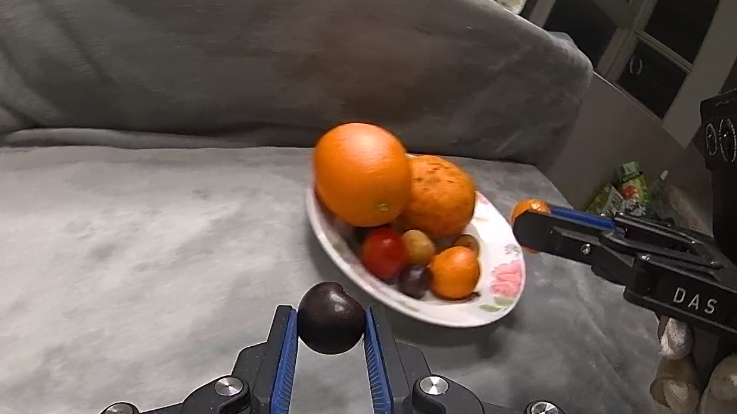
Operator: Which horizontal direction in the image must a gripper holding the small tangerine located at 455,272 go to deliver it to the bulky backrest located at 219,24, right or left?
Robot: Left
Operator: If the camera's view of one object were obstructed by the other after lining them up, which would be getting obstructed, the bulky backrest located at 219,24 or the dark plum located at 331,316?
Robot: The bulky backrest
Operator: If this photo were flipped top-to-bottom, would the dark plum located at 331,316 be to the right or left of the small tangerine located at 455,272?
Robot: Left
Operator: Picture this frame reflected across its vertical center line. On which side of the dark plum located at 331,316, right or left, does the bulky backrest located at 219,24 land?
Robot: Right
Operator: After spinning the image half a turn, is the flowered plate located at 505,282 on the left-hand side?
Robot: Yes
